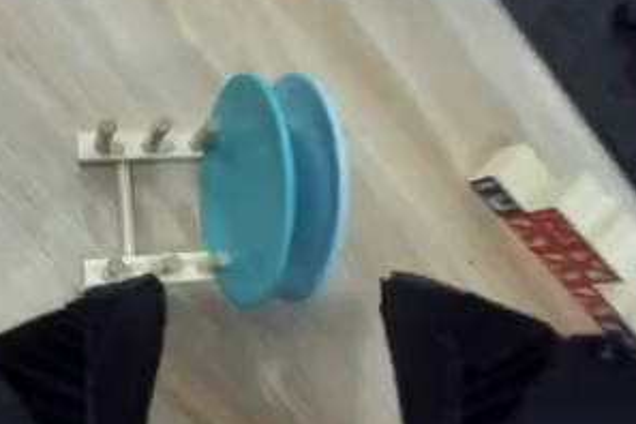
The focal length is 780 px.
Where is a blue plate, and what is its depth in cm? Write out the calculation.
Position in the image: (247, 163)
Edge pixels: (248, 76), (248, 307)
Size in the image = 307 − 76 = 231 px
Real size ≈ 11.0 cm
Depth = focal length × real size ÷ size in the image = 780 × 11.0 ÷ 231 = 37.1 cm
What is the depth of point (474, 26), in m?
0.49
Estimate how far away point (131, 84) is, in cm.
43.8
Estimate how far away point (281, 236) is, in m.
0.35
